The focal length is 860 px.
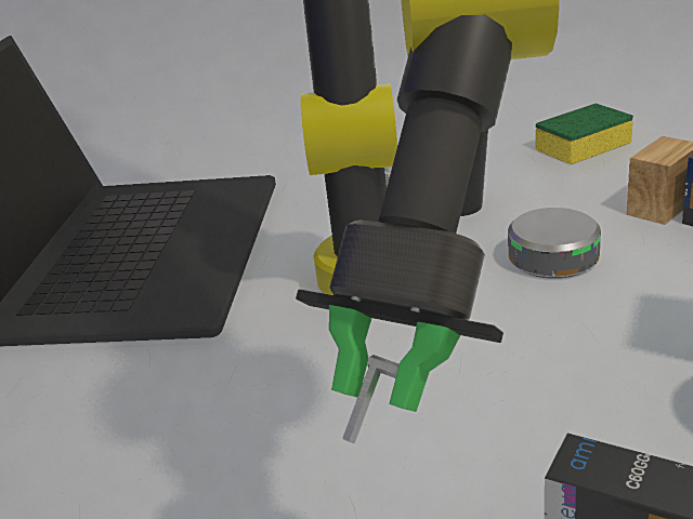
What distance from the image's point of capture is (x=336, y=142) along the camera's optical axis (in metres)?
0.72

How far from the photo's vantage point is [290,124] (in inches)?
48.39

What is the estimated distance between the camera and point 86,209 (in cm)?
101.5

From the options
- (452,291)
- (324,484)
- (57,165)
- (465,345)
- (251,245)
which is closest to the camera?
(452,291)

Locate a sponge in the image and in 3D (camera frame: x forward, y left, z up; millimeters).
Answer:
[584, 133], at (997, -275, 146)

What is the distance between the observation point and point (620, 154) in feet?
3.35

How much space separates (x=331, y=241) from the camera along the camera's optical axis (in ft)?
2.72

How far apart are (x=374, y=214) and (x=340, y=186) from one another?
4.1cm

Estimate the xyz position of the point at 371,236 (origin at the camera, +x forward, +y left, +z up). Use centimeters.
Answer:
(44.7, -1.3, 1.2)

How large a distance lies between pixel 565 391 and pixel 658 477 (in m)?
0.21

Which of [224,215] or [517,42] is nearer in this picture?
[517,42]

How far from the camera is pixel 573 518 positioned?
1.479 ft

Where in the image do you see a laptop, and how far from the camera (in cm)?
(108, 236), 94.2 cm

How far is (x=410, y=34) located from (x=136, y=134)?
868mm

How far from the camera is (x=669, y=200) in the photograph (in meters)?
0.85

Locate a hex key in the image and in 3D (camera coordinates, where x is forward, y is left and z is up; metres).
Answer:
(366,394), at (0.441, -0.010, -0.069)

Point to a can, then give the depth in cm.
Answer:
(553,242), 78.0 cm

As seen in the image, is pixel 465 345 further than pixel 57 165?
No

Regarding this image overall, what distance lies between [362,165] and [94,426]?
1.005 feet

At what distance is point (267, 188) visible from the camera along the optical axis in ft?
3.32

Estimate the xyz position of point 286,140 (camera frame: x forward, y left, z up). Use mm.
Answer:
(1178, 82, 164)
